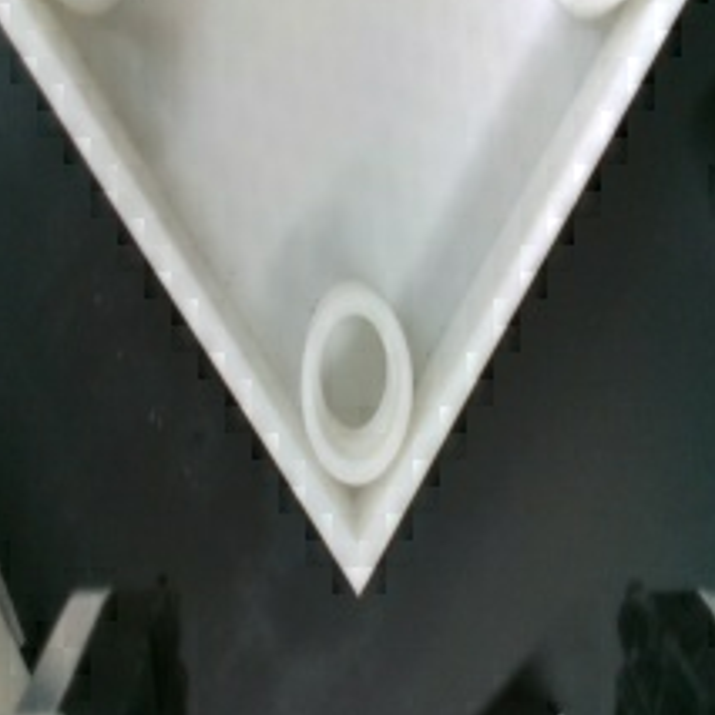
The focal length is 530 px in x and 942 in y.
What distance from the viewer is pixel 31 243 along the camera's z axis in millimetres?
171

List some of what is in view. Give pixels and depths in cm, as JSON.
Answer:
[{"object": "round corner socket", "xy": [354, 374], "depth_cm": 17.7}]

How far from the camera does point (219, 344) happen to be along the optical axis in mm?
149

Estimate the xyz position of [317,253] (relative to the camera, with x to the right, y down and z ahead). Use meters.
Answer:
(-0.013, -0.019, 0.174)

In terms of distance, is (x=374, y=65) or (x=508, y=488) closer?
(x=374, y=65)

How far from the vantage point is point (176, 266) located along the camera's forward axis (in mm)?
147

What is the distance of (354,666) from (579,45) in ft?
0.468

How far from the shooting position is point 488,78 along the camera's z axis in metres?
0.174

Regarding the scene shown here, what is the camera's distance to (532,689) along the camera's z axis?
198 mm

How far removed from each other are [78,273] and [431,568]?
5.18 inches

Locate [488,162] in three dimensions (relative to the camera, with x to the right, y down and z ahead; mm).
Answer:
(44, -37, 176)

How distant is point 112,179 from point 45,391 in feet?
0.188

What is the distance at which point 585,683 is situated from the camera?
0.200 metres

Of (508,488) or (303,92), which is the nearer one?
(303,92)

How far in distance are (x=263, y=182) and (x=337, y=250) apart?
2.7 cm

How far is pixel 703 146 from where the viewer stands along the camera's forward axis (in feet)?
0.619

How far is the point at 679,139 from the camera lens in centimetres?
18.8
